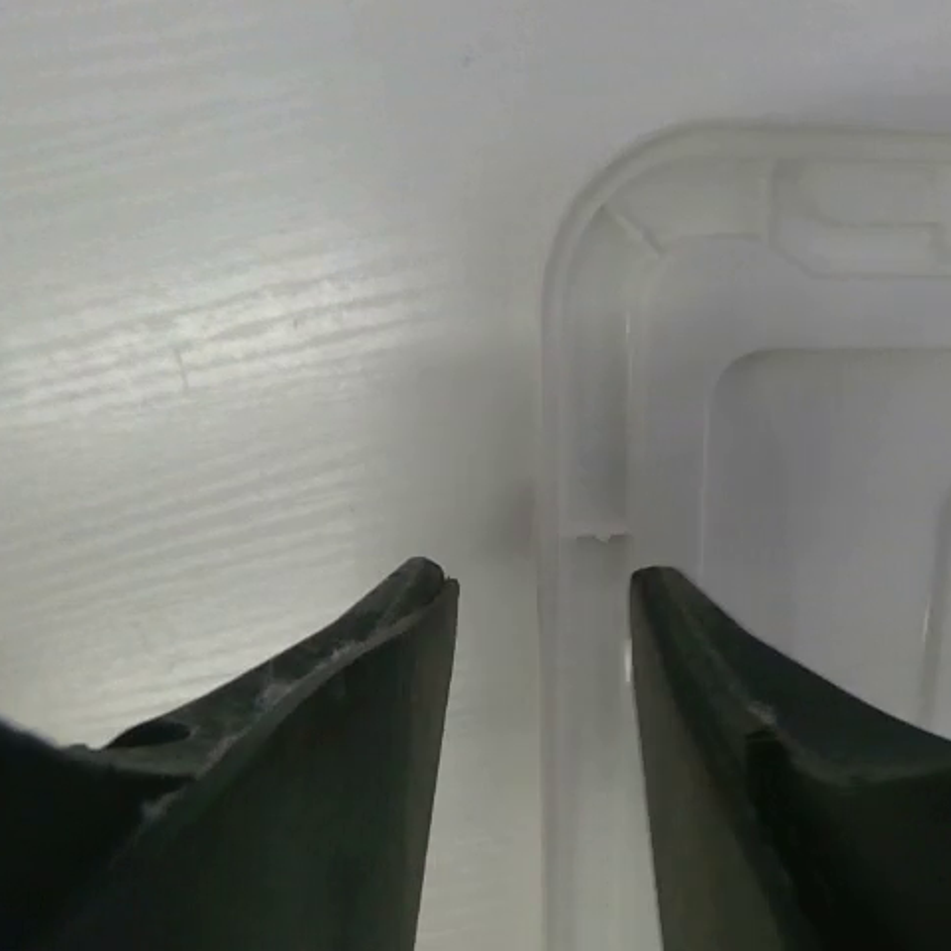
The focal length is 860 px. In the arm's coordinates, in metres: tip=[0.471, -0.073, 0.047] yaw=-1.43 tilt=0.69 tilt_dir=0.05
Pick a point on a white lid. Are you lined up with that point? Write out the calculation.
White lid: pixel (710, 276)
Going straight down, the gripper lands at: (530, 529)
Offset right in the image ≈ 0.036 m
Offset up in the image ≈ 0.053 m
Image right, in the arm's axes = (cos(yaw), sin(yaw)) = (cos(-1.43), sin(-1.43)) = (0.140, -0.990)
Image up, in the arm's axes = (-sin(yaw), cos(yaw)) = (0.990, 0.140)
Move = offset right * image right + offset up * image up = 0.036 * (0.140, -0.990) + 0.053 * (0.990, 0.140) = (0.058, -0.028) m
Target = tip + move = (0.471, -0.073) + (0.058, -0.028) = (0.529, -0.101) m
Distance to move = sqrt(0.058^2 + (-0.028)^2) = 0.064 m
Lined up (within 0.02 m)? 0.064 >= 0.02, so no
